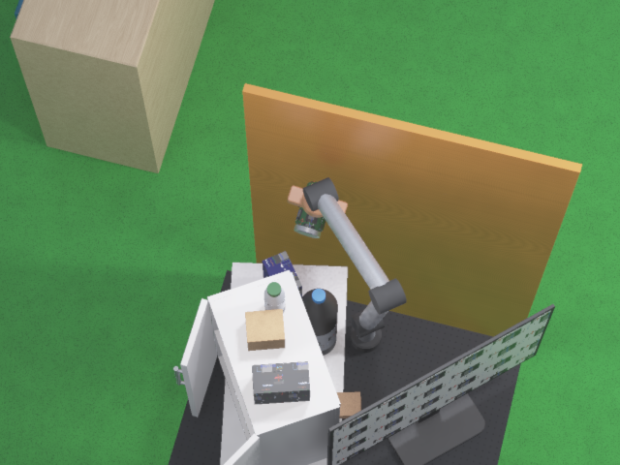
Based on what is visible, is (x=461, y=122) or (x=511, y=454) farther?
(x=461, y=122)

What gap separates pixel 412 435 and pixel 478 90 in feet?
4.990

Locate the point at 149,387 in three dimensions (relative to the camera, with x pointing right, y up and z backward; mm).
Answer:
(-453, -436, -4894)

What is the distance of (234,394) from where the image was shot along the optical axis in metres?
4.075

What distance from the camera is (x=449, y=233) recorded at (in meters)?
4.275

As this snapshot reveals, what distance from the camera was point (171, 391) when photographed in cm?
488.9

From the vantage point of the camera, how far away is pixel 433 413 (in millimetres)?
4041

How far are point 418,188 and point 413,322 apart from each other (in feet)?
1.084

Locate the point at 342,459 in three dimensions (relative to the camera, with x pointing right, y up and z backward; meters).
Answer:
(0.073, -0.512, -3.906)

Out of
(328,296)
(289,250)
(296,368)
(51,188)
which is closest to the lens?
(296,368)

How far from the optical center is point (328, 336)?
4.007 metres

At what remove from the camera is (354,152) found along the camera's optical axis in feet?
13.049

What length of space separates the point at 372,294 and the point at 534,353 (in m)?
0.553

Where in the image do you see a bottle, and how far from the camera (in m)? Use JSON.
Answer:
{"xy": [323, 317], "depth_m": 3.893}

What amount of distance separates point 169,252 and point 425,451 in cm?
130.3

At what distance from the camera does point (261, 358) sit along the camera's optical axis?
12.132ft

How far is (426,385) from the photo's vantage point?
3.713 metres
